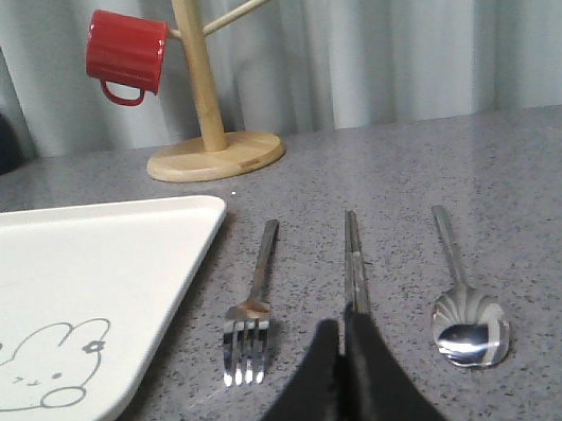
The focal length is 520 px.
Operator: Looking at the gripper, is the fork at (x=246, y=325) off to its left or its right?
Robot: left
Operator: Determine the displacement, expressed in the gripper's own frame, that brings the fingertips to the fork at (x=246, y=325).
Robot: left: 1.9 inches; down: 2.9 inches; forward: 5.0 inches
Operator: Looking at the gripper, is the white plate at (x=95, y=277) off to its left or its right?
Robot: left
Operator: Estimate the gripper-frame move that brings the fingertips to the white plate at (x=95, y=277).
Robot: left: 6.6 inches; down: 3.7 inches; forward: 8.6 inches
